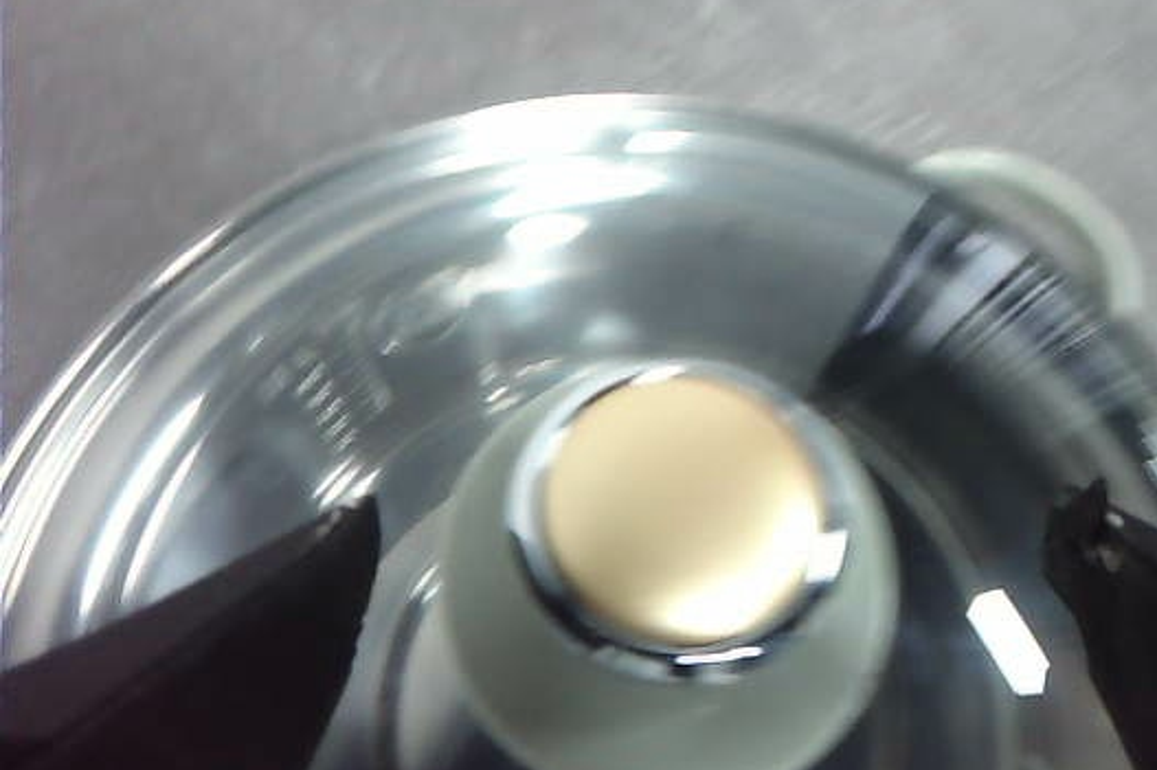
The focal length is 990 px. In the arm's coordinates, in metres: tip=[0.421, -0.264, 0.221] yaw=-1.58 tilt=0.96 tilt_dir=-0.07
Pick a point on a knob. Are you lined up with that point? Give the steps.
Knob: at (681, 676)
Where the gripper would land if it went straight down: (714, 544)
Error right in the picture ≈ -0.004 m
Error up in the picture ≈ -0.016 m
Picture right, in the arm's axes = (cos(yaw), sin(yaw)) = (cos(-1.58), sin(-1.58)) = (-0.009, -1.000)
Picture up, in the arm's axes = (-sin(yaw), cos(yaw)) = (1.000, -0.009)
Move = error right * picture right + error up * picture up = -0.004 * (-0.009, -1.000) + (-0.016) * (1.000, -0.009) = (-0.016, 0.004) m
Target = tip + move = (0.421, -0.264) + (-0.016, 0.004) = (0.405, -0.260) m
Length of the move = sqrt((-0.016)^2 + 0.004^2) = 0.016 m
Lined up (within 0.02 m)? 0.016 < 0.02, so yes
